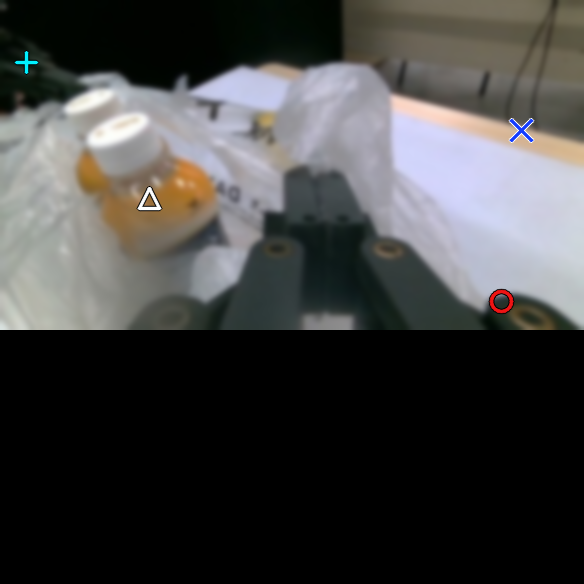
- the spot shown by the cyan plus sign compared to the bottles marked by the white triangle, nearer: the bottles marked by the white triangle
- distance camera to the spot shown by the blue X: 15.7 in
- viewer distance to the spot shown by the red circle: 2.3 in
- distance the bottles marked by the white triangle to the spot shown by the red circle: 5.7 in
